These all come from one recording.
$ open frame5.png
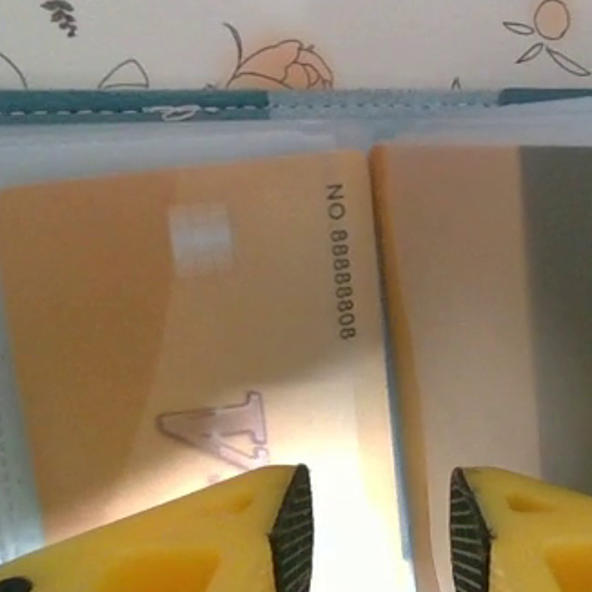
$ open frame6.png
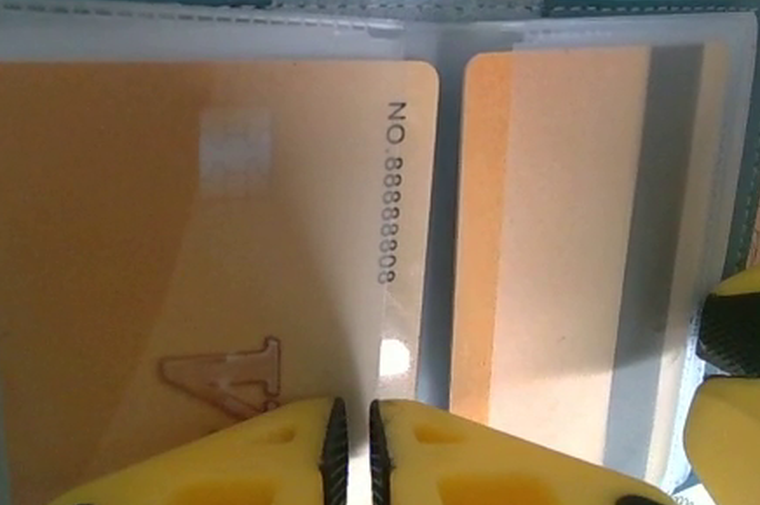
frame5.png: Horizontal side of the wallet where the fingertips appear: right
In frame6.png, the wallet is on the left.
